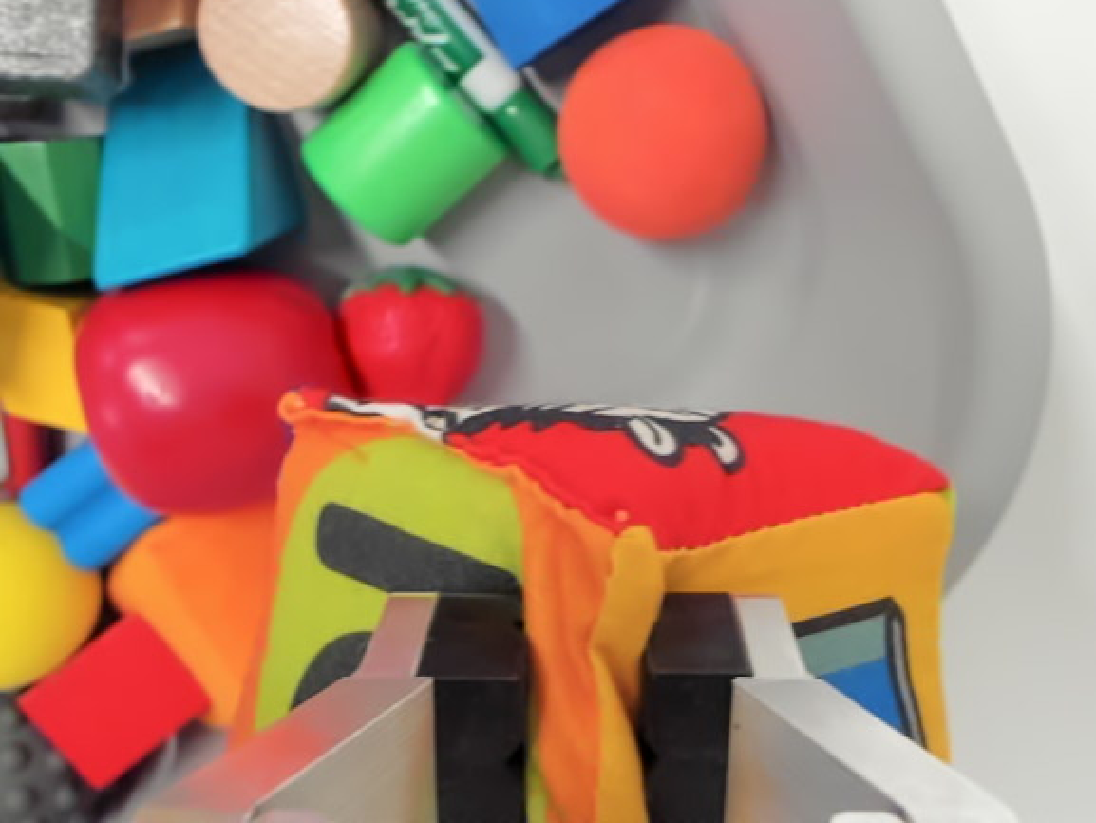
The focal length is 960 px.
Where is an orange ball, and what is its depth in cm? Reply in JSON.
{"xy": [665, 120], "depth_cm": 25.9}
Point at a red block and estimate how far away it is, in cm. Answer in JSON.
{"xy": [124, 694], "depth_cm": 32.4}
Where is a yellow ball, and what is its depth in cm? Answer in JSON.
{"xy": [48, 595], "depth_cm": 31.3}
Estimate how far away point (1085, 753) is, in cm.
40.0
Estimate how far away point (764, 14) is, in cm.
24.8
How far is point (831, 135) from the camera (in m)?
0.25
